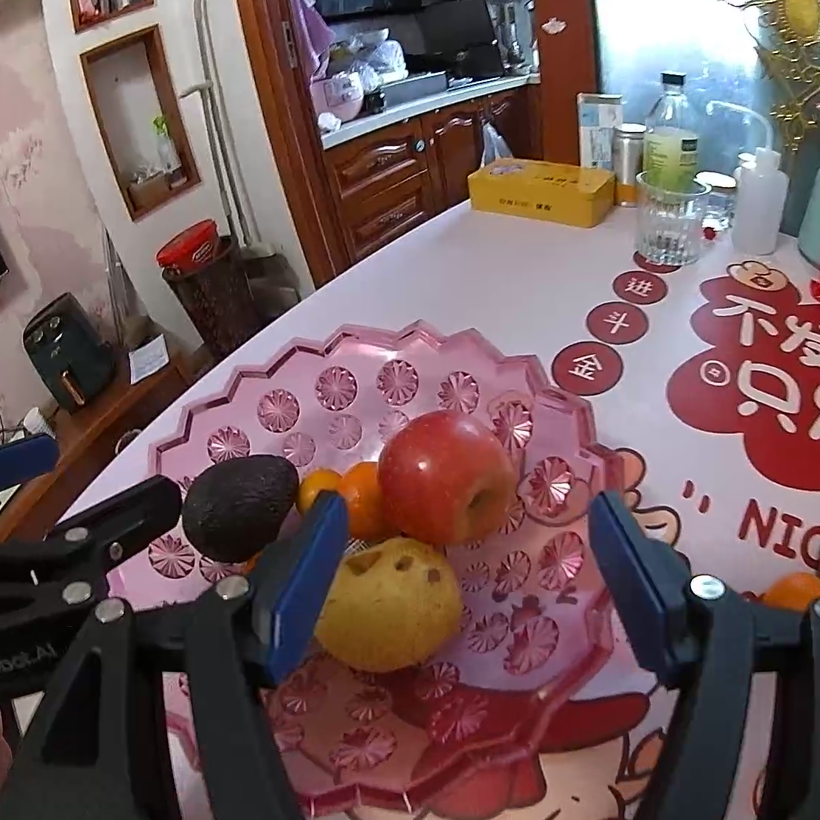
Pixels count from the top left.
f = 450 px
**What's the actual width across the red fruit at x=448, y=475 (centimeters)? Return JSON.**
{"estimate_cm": 6.7}

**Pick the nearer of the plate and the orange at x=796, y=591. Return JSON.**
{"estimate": "plate"}

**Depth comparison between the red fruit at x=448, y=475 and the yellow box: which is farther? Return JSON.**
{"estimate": "yellow box"}

